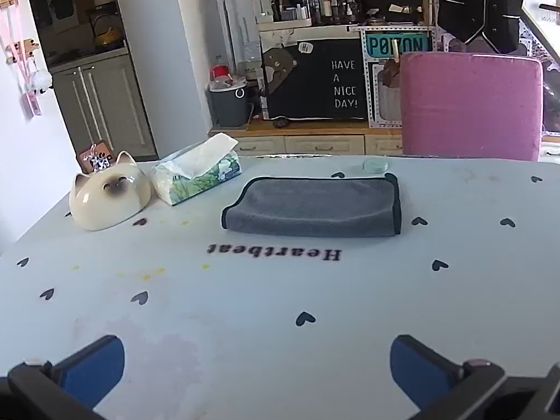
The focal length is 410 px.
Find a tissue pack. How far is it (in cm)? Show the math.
Location: (203, 166)
Endpoints: (154, 188), (233, 151)
Apparent span = sqrt((233 - 154)^2 + (188 - 151)^2) = 87 px
Physical span: about 18.0 cm
Distance = focal length * physical span / apparent span = 410 * 18.0 / 87 = 84.8 cm
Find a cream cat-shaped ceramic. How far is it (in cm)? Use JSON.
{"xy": [105, 198], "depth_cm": 76.2}
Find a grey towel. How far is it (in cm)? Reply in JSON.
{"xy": [271, 206], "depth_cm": 73.7}
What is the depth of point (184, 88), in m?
2.433
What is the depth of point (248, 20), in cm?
250.9
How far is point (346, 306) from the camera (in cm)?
52.5
